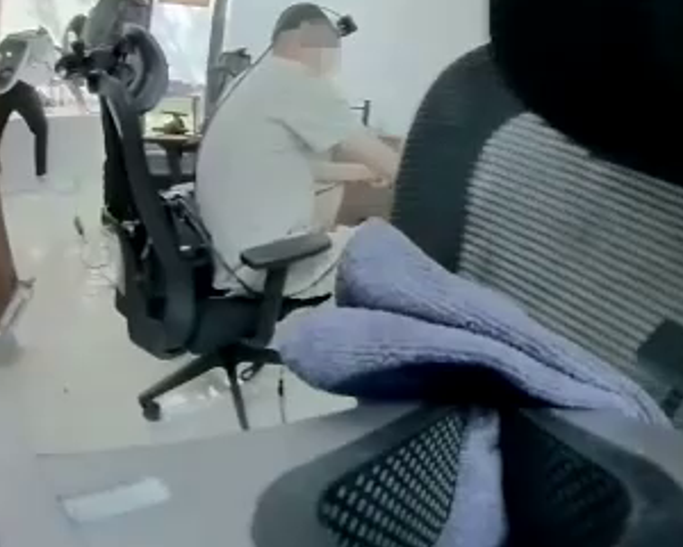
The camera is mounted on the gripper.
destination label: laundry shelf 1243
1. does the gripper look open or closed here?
it looks closed, with cloth pinched between its jaws.
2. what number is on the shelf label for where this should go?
the shelf number is 1243.
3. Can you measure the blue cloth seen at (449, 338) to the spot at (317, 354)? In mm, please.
37 millimeters
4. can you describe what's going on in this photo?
it's a bright room with a shiny pale floor, and someone in a light shirt and dark cap is sitting on a black office chair. a bluish-purple ribbed cloth is in the foreground, next to another chair with a mesh back. part of another person in dark trousers shows at the left edge.
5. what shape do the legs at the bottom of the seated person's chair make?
they spread outward from the middle like a star.
